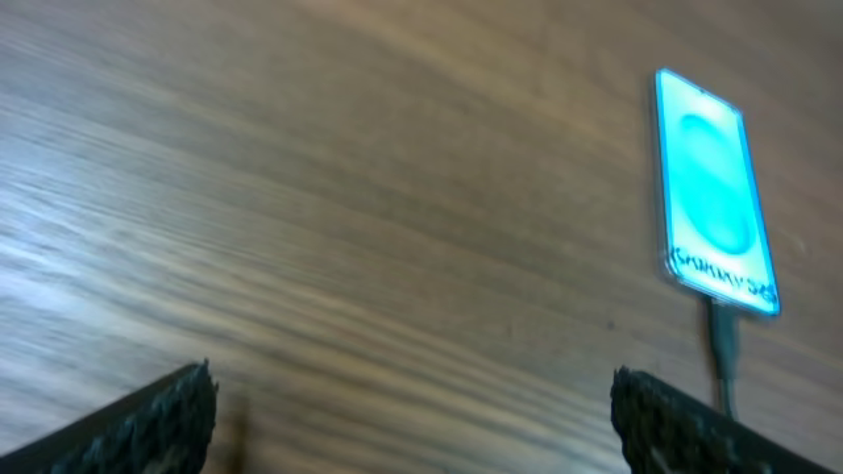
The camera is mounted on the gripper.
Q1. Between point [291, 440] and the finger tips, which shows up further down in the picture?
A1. point [291, 440]

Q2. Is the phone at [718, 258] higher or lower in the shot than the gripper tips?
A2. higher

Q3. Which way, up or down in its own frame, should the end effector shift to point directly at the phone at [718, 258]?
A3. down

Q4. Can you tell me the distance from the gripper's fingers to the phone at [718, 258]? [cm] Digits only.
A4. 18.9

